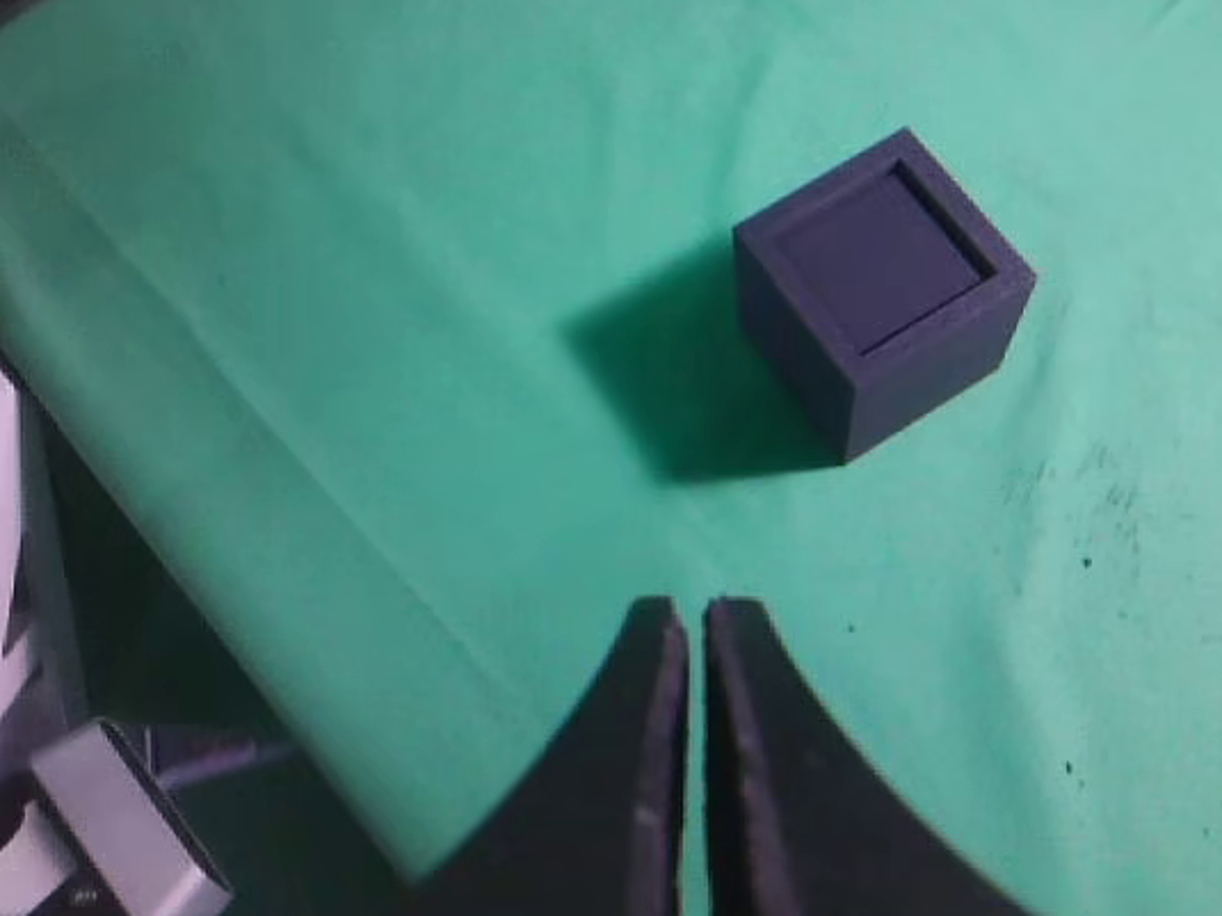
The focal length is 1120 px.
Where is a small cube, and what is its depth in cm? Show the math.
Pixel: (885, 256)
Endpoints: (772, 364), (984, 216)
Apparent size = sqrt((984 - 772)**2 + (364 - 216)**2) = 259 px
Physical size ~ 10.6 cm
Distance from the camera = focal length * physical size / apparent size = 1120 * 10.6 / 259 = 45.8 cm
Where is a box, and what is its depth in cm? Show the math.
Pixel: (917, 364)
Endpoints: (769, 359), (989, 220)
Apparent size = sqrt((989 - 769)**2 + (359 - 220)**2) = 260 px
Physical size ~ 10.6 cm
Distance from the camera = focal length * physical size / apparent size = 1120 * 10.6 / 260 = 45.7 cm
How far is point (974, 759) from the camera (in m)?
0.416
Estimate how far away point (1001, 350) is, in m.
0.462
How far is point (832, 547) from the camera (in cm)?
45.6
